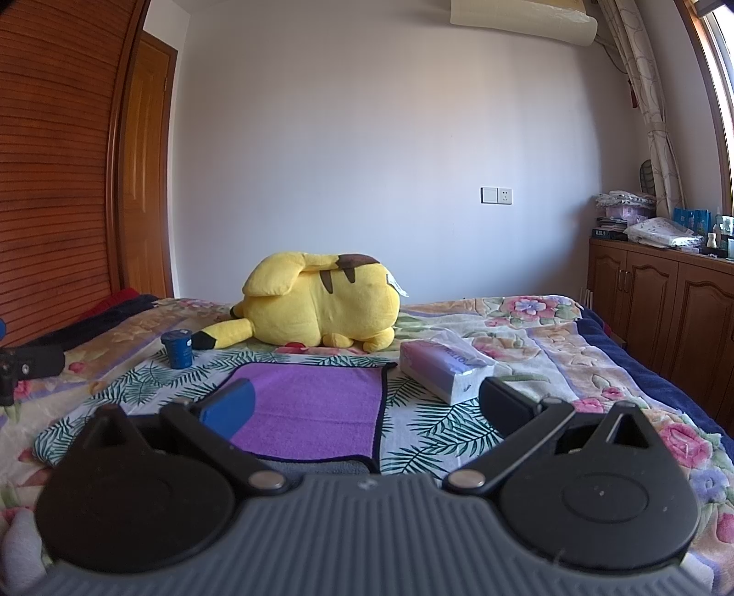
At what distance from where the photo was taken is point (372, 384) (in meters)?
0.54

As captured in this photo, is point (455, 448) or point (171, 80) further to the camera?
point (171, 80)

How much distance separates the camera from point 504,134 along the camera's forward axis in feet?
5.01

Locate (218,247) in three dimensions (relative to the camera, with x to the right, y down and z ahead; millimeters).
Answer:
(-871, -304, 1820)

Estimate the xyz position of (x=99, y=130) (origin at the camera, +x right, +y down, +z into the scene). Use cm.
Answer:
(-83.0, -52.4, 69.7)

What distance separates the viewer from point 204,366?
59.9cm

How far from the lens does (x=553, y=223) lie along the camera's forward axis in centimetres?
159.1

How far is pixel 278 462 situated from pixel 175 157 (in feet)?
6.74

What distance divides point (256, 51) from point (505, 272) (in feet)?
6.31

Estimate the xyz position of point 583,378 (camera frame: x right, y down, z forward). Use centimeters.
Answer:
(41.9, 15.3, 55.3)

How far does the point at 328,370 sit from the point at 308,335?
17.9 centimetres

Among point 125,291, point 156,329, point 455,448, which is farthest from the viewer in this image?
point 125,291

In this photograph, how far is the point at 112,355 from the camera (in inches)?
23.66

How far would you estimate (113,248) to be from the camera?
32.99 inches

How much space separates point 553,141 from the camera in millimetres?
1493

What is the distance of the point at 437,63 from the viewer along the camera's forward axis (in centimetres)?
147.0

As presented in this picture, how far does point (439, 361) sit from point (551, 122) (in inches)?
66.58

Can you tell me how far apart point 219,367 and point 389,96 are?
157.1 cm

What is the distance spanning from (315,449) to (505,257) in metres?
1.56

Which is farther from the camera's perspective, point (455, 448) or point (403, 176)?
point (403, 176)

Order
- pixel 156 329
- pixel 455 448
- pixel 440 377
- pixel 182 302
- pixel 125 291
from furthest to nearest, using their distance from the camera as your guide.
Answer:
pixel 182 302, pixel 125 291, pixel 156 329, pixel 440 377, pixel 455 448

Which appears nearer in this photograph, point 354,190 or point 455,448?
point 455,448

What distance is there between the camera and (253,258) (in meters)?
1.82
